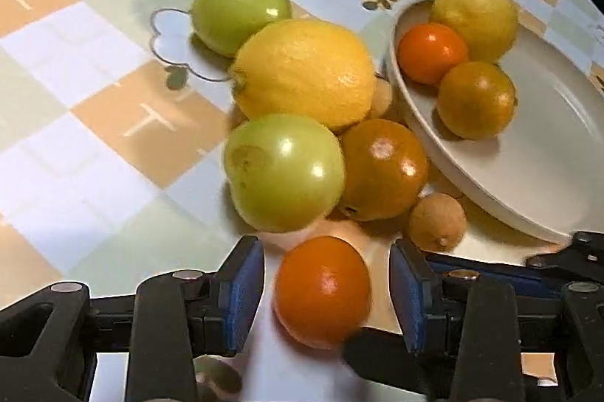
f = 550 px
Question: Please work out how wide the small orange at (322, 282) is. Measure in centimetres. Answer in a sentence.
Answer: In reality, the small orange at (322, 282) is 3.3 centimetres wide.

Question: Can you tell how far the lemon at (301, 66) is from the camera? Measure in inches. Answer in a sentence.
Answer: Looking through the camera, the lemon at (301, 66) is about 8.9 inches away.

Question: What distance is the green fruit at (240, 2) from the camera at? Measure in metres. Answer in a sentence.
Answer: Along the camera's viewing axis, the green fruit at (240, 2) is 0.254 metres out.

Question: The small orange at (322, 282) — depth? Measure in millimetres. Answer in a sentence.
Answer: The distance between the lens and the small orange at (322, 282) is 177 millimetres.

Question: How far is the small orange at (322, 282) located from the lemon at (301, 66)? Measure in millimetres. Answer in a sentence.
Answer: distance from the small orange at (322, 282) to the lemon at (301, 66) is roughly 91 millimetres

